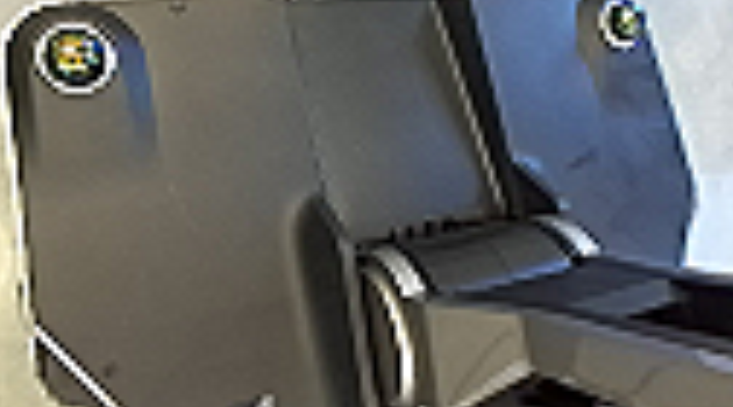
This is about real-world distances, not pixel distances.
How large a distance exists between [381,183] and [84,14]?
0.283 meters

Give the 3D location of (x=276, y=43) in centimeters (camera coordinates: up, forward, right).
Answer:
(13.9, 45.0, -7.8)

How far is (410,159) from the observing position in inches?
20.25

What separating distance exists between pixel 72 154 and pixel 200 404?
0.210m

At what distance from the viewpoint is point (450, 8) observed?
55.5cm

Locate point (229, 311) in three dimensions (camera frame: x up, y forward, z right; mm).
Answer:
(-83, 403, -105)

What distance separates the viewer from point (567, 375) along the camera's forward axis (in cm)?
29.1

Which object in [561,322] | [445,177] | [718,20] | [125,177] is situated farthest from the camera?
[718,20]

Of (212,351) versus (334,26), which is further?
(334,26)

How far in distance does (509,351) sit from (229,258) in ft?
0.709

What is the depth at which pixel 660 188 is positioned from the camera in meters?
0.580

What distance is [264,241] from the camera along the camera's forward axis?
417 mm

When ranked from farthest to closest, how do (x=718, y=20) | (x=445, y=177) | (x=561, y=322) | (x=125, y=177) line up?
1. (x=718, y=20)
2. (x=445, y=177)
3. (x=125, y=177)
4. (x=561, y=322)

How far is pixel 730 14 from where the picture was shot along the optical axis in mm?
1103

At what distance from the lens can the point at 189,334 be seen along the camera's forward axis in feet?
1.295

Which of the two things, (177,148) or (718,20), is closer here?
(177,148)

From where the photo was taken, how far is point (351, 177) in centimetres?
48.8

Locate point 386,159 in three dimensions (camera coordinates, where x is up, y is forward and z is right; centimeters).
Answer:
(4.2, 50.6, 1.9)

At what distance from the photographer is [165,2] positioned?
0.423m

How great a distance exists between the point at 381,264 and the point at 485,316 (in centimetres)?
8.9

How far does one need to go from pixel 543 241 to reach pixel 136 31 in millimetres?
364

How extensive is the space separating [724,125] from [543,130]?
0.782 metres
